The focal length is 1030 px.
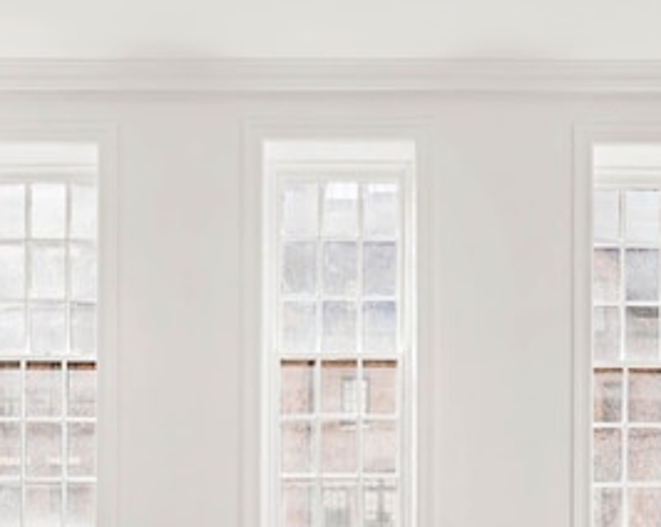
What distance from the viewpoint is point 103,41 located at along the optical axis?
563 cm

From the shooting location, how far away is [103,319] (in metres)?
5.77

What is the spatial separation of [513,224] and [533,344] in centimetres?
68

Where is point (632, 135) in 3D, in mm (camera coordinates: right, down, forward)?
(1710, -713, 5938)

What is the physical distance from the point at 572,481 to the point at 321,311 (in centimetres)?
179

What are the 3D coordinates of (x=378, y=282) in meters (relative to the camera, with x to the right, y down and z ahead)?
(0.29, 0.12, 6.28)

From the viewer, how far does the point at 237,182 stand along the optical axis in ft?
19.3

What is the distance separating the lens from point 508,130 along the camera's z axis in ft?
19.4

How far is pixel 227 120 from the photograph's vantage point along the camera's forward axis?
5951 millimetres

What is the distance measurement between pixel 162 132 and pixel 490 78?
73.0 inches

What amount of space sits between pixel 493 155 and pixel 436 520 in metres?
2.07

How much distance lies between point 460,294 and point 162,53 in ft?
6.85

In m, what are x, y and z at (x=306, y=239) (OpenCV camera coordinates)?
(-0.14, -0.13, 6.32)

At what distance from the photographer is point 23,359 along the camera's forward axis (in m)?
6.16

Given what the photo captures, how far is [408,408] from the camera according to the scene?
6.03 metres

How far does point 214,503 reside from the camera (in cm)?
561

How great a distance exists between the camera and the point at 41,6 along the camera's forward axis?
5.21 m

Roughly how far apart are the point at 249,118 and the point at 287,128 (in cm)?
21
